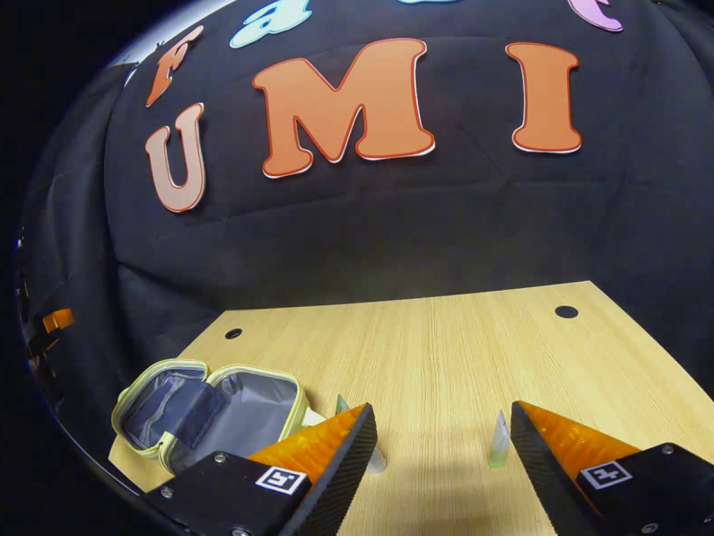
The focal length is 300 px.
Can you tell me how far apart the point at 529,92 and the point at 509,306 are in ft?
1.629

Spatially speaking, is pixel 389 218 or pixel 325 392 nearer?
pixel 325 392

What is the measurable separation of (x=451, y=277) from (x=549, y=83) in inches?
20.34

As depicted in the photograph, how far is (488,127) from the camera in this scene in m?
0.426

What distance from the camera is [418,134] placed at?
468 millimetres

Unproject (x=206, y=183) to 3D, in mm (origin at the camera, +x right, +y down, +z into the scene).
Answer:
(-393, -236, 627)

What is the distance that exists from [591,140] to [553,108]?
0.351 ft

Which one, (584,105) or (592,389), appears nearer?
(592,389)

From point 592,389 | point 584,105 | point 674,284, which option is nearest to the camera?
point 592,389

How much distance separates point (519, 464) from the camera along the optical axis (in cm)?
21.9

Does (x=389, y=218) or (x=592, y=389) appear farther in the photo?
(x=389, y=218)

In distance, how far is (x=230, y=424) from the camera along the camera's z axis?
1.215 ft

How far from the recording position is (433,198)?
1.724 feet

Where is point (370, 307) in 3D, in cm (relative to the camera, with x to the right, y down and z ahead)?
(2.9, 10.5, 67.4)

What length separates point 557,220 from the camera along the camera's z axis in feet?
1.553

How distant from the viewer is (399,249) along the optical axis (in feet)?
1.966

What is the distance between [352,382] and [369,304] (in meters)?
0.265

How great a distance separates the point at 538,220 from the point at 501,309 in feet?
0.739

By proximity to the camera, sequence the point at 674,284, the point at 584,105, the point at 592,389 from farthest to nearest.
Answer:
1. the point at 674,284
2. the point at 584,105
3. the point at 592,389

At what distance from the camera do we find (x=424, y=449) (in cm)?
29.2

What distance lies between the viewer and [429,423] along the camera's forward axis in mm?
330

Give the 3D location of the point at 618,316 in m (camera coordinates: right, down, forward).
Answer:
(0.495, 0.104, 0.376)

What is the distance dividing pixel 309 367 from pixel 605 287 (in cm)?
71.2
